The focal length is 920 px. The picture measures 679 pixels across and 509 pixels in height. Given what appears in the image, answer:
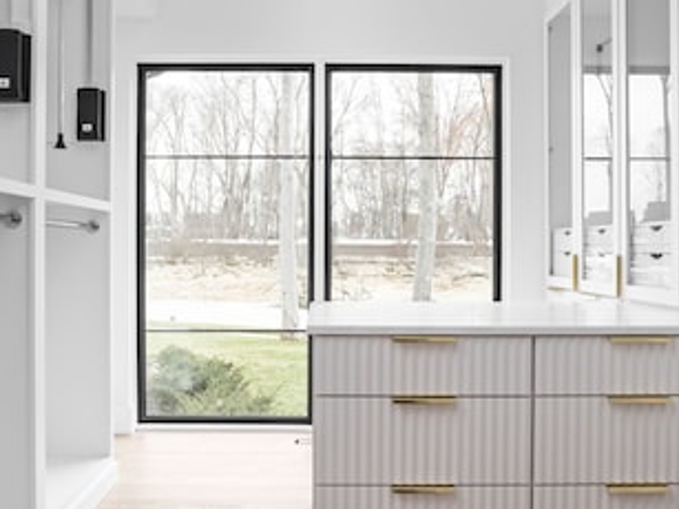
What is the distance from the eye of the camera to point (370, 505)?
7.99 feet

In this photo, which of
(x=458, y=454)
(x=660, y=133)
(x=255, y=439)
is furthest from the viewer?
(x=255, y=439)

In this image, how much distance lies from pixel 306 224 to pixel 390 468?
8.00 feet

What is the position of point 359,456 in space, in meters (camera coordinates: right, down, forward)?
(0.05, 0.54, 2.43)

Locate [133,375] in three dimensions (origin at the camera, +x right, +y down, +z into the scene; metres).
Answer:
(-1.05, 0.62, 4.68)

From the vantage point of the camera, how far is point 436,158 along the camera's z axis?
15.7ft

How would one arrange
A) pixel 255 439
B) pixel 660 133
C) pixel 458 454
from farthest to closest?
pixel 255 439 > pixel 660 133 > pixel 458 454

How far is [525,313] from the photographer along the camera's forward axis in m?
2.88

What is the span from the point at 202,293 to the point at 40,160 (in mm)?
2033

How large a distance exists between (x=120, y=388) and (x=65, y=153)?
144 centimetres

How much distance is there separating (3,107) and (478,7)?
268 cm

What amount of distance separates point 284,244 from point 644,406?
8.42 ft

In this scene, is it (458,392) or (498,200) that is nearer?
(458,392)

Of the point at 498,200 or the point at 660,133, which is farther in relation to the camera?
the point at 498,200

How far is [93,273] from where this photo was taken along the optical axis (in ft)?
12.2

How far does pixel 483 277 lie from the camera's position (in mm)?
4804

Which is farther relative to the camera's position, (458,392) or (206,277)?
(206,277)

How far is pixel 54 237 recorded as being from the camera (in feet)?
12.2

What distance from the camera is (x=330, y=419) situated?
7.96 ft

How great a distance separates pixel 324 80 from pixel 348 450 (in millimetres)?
2654

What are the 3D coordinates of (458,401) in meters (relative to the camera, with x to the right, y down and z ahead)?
(0.32, 0.39, 2.45)

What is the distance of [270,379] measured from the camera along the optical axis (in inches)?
188

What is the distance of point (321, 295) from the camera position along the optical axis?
4.72 meters
